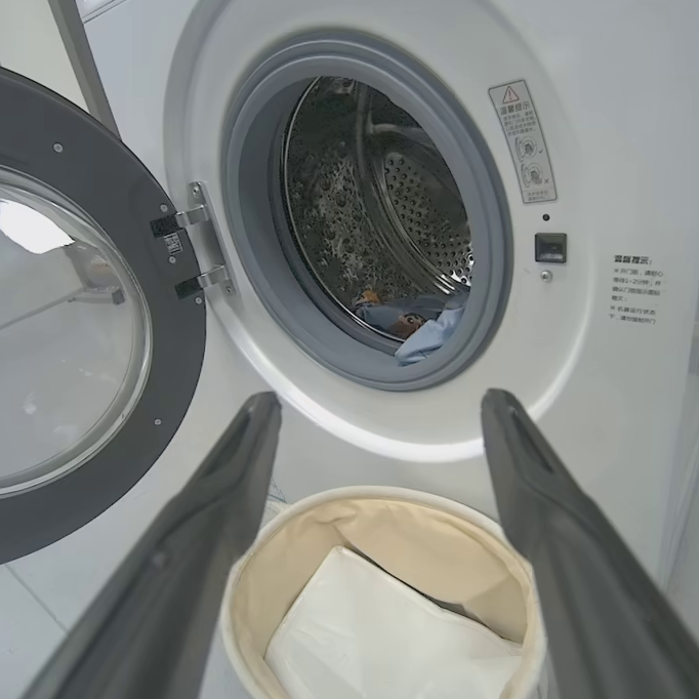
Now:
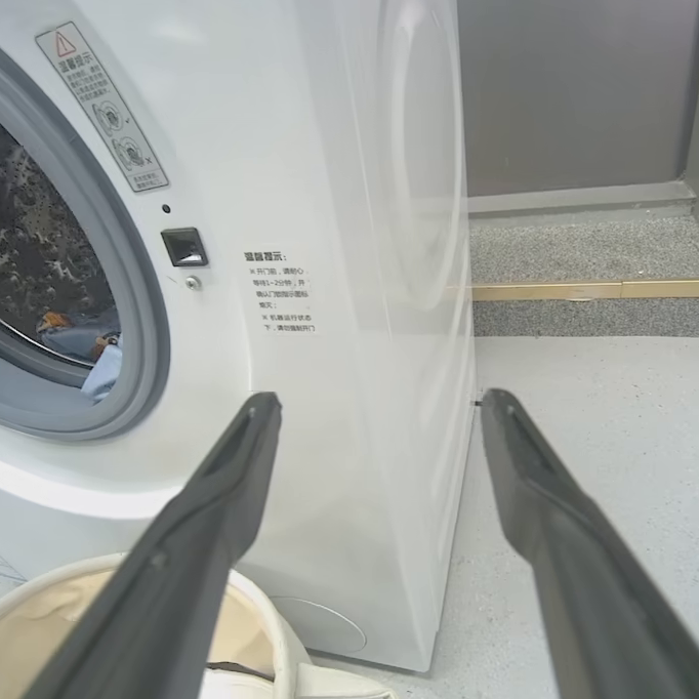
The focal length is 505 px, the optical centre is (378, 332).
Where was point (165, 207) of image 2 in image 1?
[546, 216]
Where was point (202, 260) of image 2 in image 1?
[562, 259]
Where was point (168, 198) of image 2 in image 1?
[551, 209]
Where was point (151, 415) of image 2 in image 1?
[455, 379]
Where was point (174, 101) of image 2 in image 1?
[600, 140]
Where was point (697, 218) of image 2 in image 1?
out of view
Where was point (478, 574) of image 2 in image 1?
[698, 606]
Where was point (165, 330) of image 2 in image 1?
[502, 311]
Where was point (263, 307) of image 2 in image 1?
[614, 300]
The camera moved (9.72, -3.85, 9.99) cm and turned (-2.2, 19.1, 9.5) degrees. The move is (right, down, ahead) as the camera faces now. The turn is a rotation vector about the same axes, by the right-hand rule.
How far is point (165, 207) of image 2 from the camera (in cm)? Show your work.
Same point in image 1: (546, 216)
Lens distortion: small
Corrected for the turn = (546, 216) rotated by (2.2, -19.1, -9.5) degrees = (351, 189)
Shift in x = 351 − 165 = 186 px
Pixels from centre = 351 − 378 = -27 px
Depth = (focal length × move right − pixels from centre × move ahead) ÷ shift = (505 × 9.72 − (-27) × 9.99) ÷ 186 = (4908.6 − (-269.73)) ÷ 186 = 5178.33 ÷ 186 = 27.8 cm
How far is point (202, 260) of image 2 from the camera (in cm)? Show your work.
Same point in image 1: (562, 259)
Lens distortion: small
Corrected for the turn = (562, 259) rotated by (2.2, -19.1, -9.5) degrees = (372, 229)
Shift in x = 372 − 202 = 170 px
Pixels from centre = 372 − 378 = -6 px
Depth = (focal length × move right − pixels from centre × move ahead) ÷ shift = (505 × 9.72 − (-6) × 9.99) ÷ 170 = (4908.6 − (-59.94)) ÷ 170 = 4968.54 ÷ 170 = 29.2 cm
